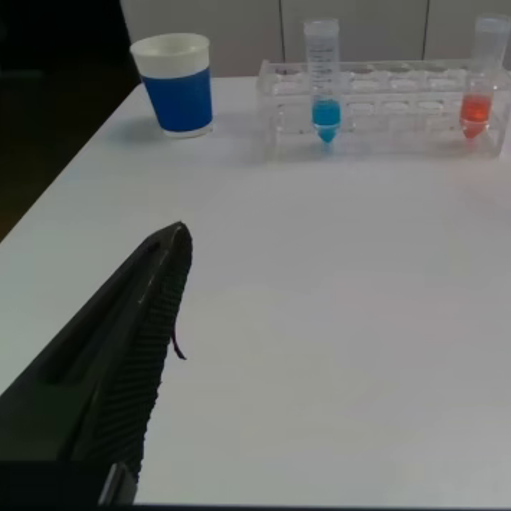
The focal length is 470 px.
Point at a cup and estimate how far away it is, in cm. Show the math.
Pixel: (177, 71)
Opposite edges: (168, 35), (174, 135)
Span in the image = sqrt((174 - 168)**2 + (135 - 35)**2) = 100 px
True span ~ 10.5 cm
Depth = focal length * true span / span in the image = 470 * 10.5 / 100 = 49.4 cm
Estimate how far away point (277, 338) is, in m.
0.293
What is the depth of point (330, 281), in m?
0.331
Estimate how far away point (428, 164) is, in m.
0.452
